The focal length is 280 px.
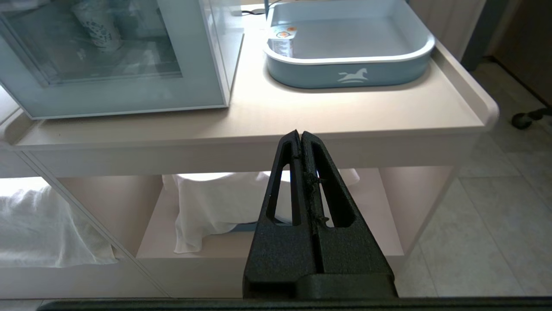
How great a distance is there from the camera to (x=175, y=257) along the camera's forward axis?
0.884 metres

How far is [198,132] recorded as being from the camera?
0.500m

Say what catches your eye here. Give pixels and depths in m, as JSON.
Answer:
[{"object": "cup", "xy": [282, 40], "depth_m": 0.600}, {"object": "grey-blue tray", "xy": [345, 73], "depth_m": 0.545}]

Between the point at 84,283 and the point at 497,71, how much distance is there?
2772 mm

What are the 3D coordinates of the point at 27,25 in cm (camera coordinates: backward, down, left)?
(-42.7, -20.1, 38.2)

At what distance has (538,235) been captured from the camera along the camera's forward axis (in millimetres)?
1269

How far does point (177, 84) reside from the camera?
489 millimetres

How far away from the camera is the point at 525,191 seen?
1.407 meters

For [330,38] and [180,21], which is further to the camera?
[330,38]

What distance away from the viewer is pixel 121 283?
1.051m

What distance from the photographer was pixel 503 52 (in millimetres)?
2126

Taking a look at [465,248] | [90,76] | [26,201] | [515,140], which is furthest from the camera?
[515,140]

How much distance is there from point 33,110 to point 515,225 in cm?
181.2

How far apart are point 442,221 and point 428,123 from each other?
1.070 meters

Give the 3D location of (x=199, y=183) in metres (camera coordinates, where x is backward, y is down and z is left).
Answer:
(-0.772, 0.075, 0.213)

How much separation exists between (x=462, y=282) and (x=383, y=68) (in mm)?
1093

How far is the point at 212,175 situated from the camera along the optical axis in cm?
76.3
